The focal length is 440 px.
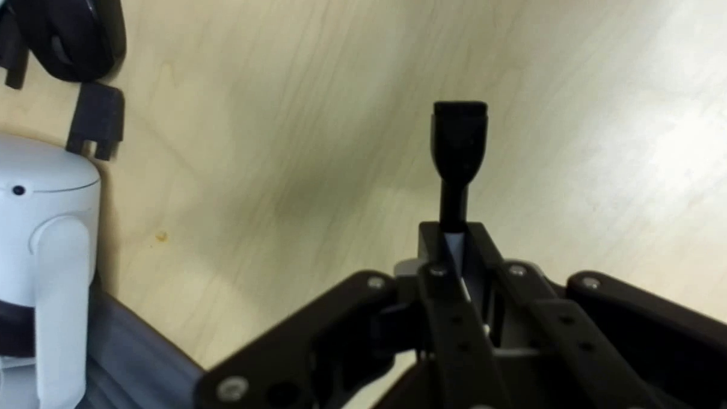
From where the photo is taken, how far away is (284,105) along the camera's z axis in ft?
0.933

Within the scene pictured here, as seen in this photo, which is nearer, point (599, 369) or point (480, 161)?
point (599, 369)

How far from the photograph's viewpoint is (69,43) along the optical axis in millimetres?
267

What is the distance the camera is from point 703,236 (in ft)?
0.862

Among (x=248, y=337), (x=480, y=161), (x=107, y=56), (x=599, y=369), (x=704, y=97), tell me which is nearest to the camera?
(x=599, y=369)

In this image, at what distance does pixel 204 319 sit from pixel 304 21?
0.220 m

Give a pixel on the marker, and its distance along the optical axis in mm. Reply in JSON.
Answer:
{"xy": [459, 148], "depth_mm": 155}

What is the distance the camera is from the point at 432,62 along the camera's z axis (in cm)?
26.5

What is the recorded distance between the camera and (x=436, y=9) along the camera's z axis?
0.258 meters

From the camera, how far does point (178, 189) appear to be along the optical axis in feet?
1.011

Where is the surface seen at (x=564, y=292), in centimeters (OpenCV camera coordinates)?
(5.6, 2.5, 12.2)

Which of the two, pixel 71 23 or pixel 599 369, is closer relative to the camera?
pixel 599 369

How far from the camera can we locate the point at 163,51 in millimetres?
289

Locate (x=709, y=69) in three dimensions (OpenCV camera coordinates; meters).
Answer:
(0.193, -0.075, 0.243)

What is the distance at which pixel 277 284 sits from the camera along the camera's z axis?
312 millimetres

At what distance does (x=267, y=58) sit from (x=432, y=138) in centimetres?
16.1

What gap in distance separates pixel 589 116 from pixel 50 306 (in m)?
0.334

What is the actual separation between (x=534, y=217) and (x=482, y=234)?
0.137 meters
